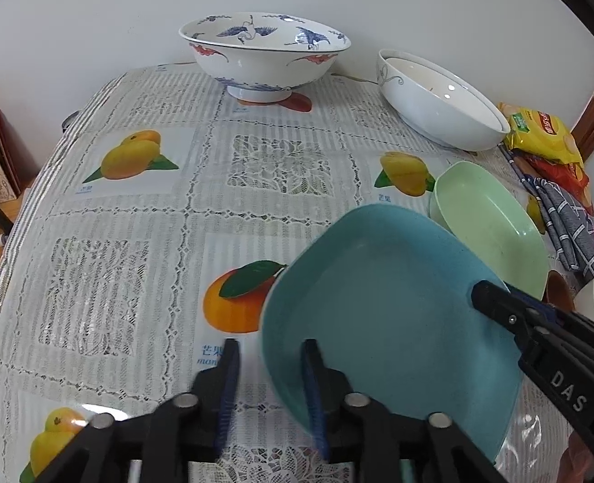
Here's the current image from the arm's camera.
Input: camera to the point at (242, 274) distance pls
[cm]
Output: About 16.6 cm from the camera.
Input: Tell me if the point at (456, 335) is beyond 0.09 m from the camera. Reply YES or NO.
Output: YES.
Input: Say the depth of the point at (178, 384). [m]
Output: The point at (178, 384) sits about 0.124 m away.
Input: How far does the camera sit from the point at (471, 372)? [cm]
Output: The point at (471, 372) sits about 14.0 cm away.
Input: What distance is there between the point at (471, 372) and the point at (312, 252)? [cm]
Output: Around 12.9 cm.
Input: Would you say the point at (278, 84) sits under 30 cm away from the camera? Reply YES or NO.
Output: YES.
